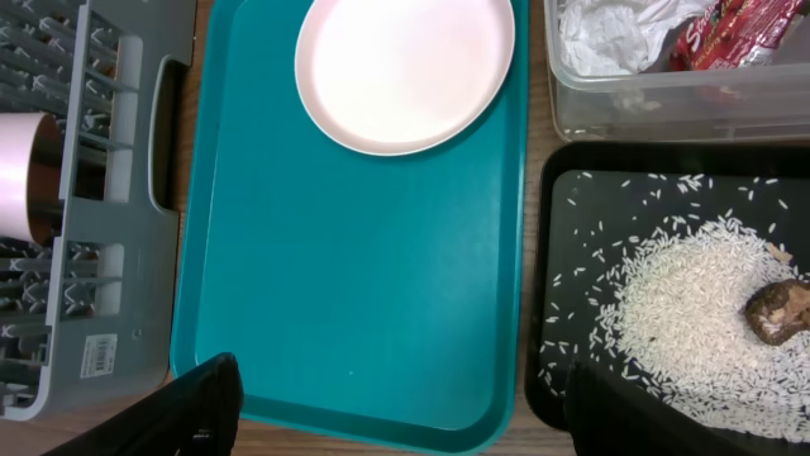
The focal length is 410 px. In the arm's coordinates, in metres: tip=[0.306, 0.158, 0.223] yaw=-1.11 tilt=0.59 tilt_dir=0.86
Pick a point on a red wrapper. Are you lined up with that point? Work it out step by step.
Red wrapper: pixel (729, 39)
Going straight down, the gripper lands at: (479, 303)
Offset right in the image ≈ 0.171 m
Offset up in the image ≈ 0.180 m
Image right, in the arm's axes = (cos(yaw), sin(yaw)) = (cos(-1.11), sin(-1.11)) = (0.445, -0.896)
Image up, in the arm's axes = (-sin(yaw), cos(yaw)) = (0.896, 0.445)
Move = offset right * image right + offset up * image up = 0.171 * (0.445, -0.896) + 0.180 * (0.896, 0.445) = (0.237, -0.073) m
New position = tip + move = (0.306, 0.158) + (0.237, -0.073) = (0.543, 0.085) m
Length of the move = sqrt(0.237^2 + (-0.073)^2) = 0.248 m
Lined up (within 0.02 m)? 0.248 >= 0.02, so no
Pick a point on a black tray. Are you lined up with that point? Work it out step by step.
Black tray: pixel (732, 164)
Going straight down, the gripper lands at: (479, 303)
Offset right in the image ≈ 0.170 m
Offset up in the image ≈ 0.097 m
Image right, in the arm's axes = (cos(yaw), sin(yaw)) = (cos(-1.11), sin(-1.11)) = (0.445, -0.896)
Image up, in the arm's axes = (-sin(yaw), cos(yaw)) = (0.896, 0.445)
Move = offset right * image right + offset up * image up = 0.170 * (0.445, -0.896) + 0.097 * (0.896, 0.445) = (0.163, -0.109) m
New position = tip + move = (0.306, 0.158) + (0.163, -0.109) = (0.469, 0.049) m
Length of the move = sqrt(0.163^2 + (-0.109)^2) = 0.196 m
Lined up (within 0.02 m)? 0.196 >= 0.02, so no
